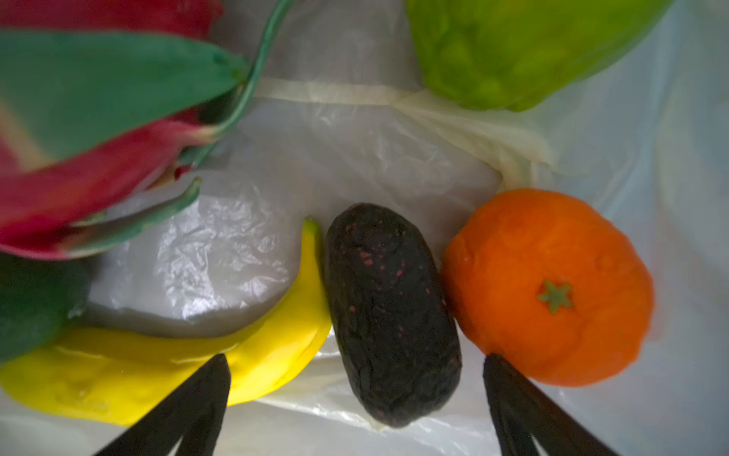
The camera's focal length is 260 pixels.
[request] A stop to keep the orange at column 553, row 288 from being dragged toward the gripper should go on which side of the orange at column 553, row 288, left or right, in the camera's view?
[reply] Left
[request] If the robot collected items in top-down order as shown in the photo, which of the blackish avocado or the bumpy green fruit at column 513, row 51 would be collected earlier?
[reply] The bumpy green fruit
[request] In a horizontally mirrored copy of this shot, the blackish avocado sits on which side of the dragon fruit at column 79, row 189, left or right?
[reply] Left
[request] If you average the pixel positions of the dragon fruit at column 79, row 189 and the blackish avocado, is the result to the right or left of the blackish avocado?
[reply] Left
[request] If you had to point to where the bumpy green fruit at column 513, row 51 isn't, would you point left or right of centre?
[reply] Left
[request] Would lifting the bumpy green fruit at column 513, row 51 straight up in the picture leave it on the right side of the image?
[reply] Yes
